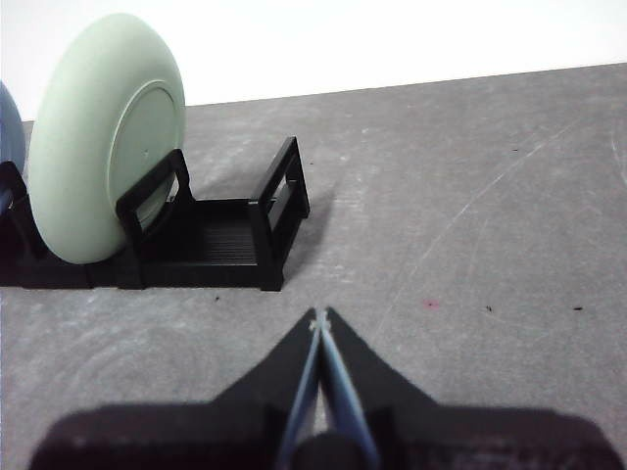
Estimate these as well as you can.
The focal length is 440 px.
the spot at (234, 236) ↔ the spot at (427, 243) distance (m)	0.17
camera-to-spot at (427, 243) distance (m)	0.36
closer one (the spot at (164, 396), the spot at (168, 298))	spot at (164, 396)
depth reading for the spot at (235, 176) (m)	0.53
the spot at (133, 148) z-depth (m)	0.34
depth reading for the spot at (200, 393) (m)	0.27
